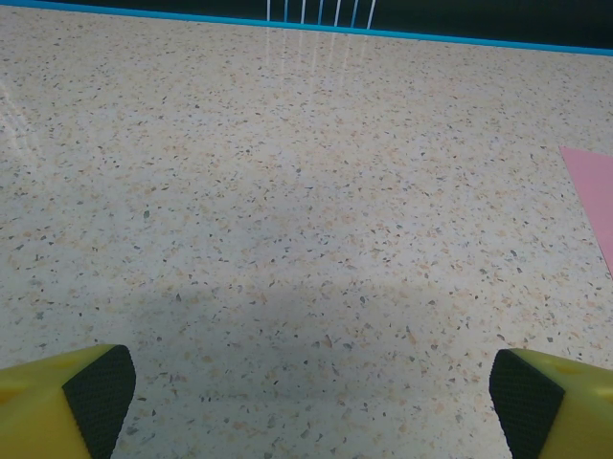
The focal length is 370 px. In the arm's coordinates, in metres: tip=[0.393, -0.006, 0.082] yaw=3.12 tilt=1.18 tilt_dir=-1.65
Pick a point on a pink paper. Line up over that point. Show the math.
Pink paper: pixel (590, 169)
Going straight down, the gripper lands at: (291, 430)
Offset right in the image ≈ 0.216 m
Offset up in the image ≈ 0.179 m
Image right, in the arm's axes = (cos(yaw), sin(yaw)) = (cos(3.12), sin(3.12)) = (-1.000, 0.022)
Image up, in the arm's axes = (-sin(yaw), cos(yaw)) = (-0.022, -1.000)
Move = offset right × image right + offset up × image up = 0.216 × (-1.000, 0.022) + 0.179 × (-0.022, -1.000) = (-0.220, -0.174) m
Goal = tip + move = (0.393, -0.006) + (-0.220, -0.174) = (0.173, -0.180) m
Length of the move = √((-0.220)² + (-0.174)²) = 0.280 m
Lined up before the move (within 0.02 m)? 0.280 ≥ 0.02, so no
